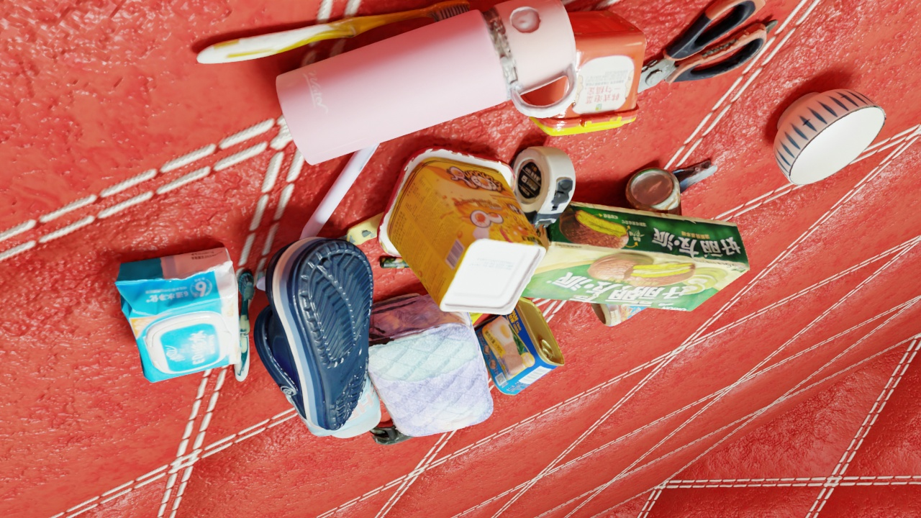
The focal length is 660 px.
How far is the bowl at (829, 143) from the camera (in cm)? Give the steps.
Endpoints: (776, 124), (884, 124)
Physical size: about 12.3 cm
Size in pixels = 884 - 776 = 108 px
Depth = focal length * physical size / size in pixels = 660 * 12.3 / 108 = 75.2 cm
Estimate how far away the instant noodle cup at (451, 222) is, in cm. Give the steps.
Endpoints: (378, 239), (540, 239)
Physical size: about 14.2 cm
Size in pixels = 540 - 378 = 162 px
Depth = focal length * physical size / size in pixels = 660 * 14.2 / 162 = 57.9 cm
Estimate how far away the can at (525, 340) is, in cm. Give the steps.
Endpoints: (497, 316), (537, 380)
Physical size: about 9.8 cm
Size in pixels = sqrt((537 - 497)^2 + (380 - 316)^2) = 75 px
Depth = focal length * physical size / size in pixels = 660 * 9.8 / 75 = 86.2 cm
